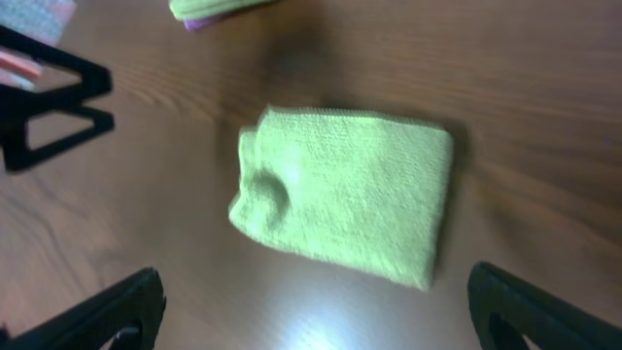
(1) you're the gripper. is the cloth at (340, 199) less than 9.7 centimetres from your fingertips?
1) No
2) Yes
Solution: 1
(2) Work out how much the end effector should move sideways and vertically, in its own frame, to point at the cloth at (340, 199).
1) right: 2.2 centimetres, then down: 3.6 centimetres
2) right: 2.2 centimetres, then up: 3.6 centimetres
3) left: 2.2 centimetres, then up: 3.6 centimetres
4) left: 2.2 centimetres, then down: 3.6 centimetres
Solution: 1
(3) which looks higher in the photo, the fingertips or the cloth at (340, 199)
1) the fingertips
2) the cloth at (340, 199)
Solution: 2
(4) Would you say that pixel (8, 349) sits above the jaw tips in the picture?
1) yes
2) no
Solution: 2
